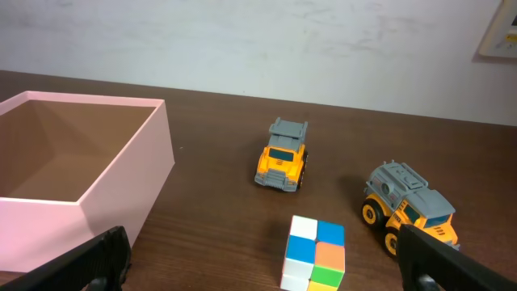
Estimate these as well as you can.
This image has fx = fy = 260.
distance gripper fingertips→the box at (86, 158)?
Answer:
15.5 in
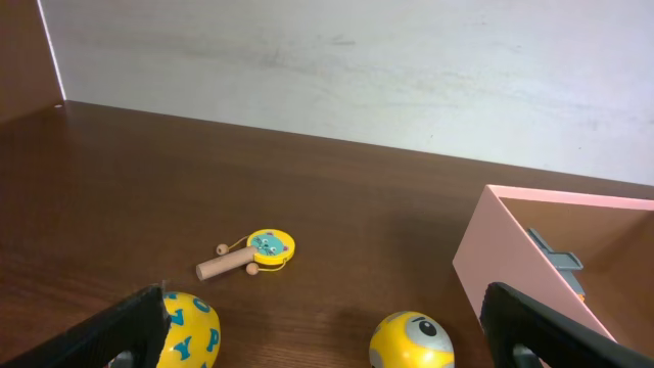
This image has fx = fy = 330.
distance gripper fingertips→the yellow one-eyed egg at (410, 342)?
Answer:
5.9 in
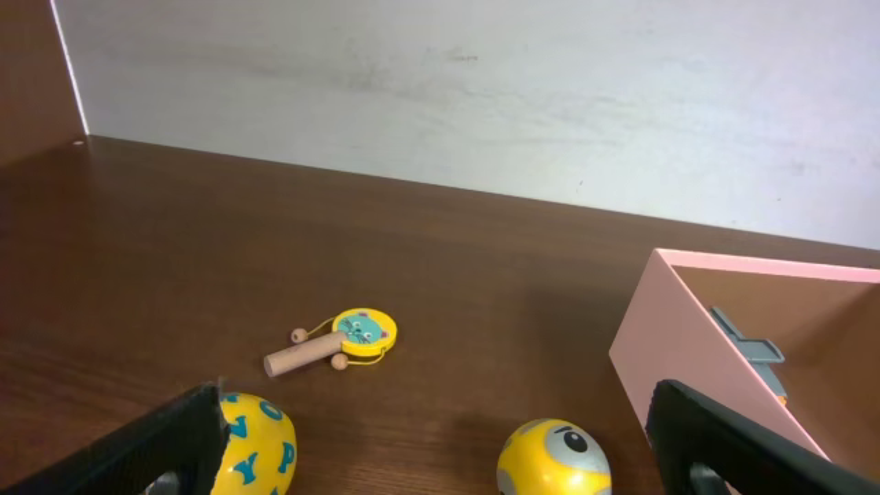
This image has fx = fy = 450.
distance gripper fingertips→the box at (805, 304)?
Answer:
14.6 in
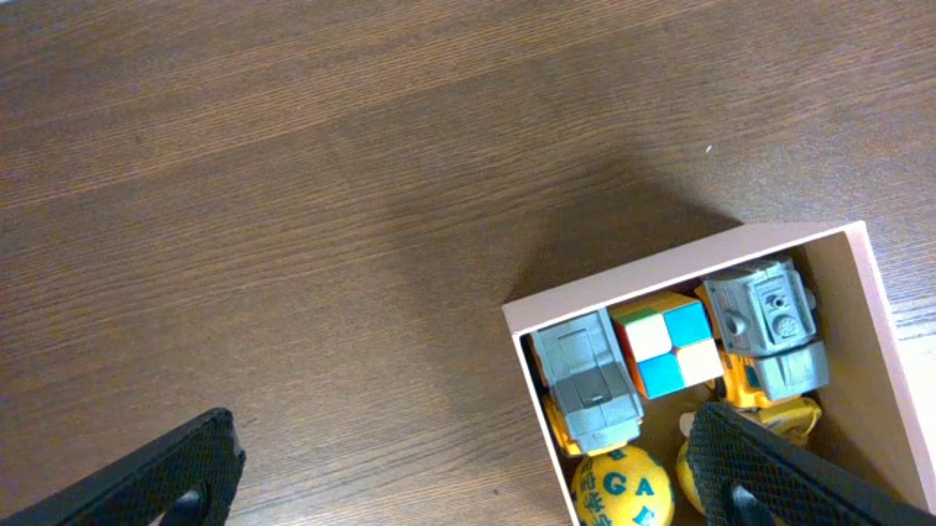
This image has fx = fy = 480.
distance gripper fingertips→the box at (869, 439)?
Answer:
12.0 in
